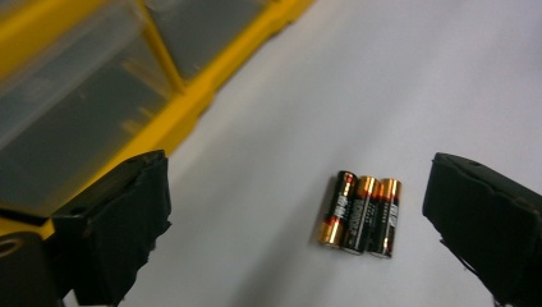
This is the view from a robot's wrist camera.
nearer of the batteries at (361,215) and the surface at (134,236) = surface at (134,236)
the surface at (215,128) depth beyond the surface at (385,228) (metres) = 0.05
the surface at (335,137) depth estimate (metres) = 0.21
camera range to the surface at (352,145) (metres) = 0.21
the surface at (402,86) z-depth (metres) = 0.23
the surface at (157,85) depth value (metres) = 0.18
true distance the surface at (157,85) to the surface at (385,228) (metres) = 0.17
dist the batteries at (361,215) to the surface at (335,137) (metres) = 0.06
